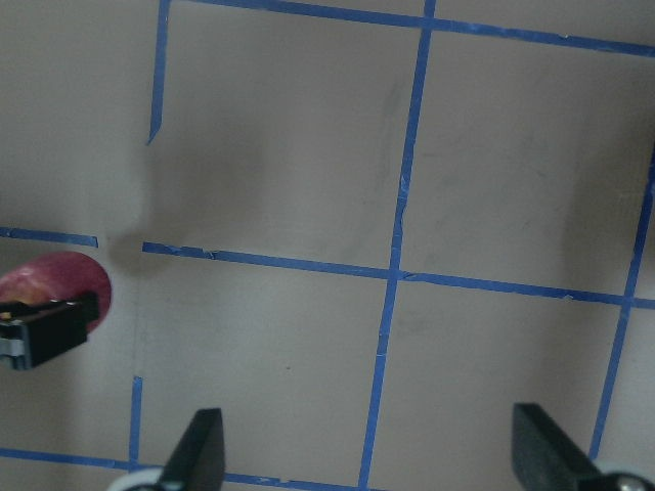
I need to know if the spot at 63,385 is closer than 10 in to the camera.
No.

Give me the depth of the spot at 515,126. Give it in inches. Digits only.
17.7

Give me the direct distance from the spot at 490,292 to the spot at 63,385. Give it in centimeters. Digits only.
44.8

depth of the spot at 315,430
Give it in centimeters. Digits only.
49.8

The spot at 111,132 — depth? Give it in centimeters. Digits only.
45.3

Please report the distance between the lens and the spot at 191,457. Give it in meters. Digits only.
0.117

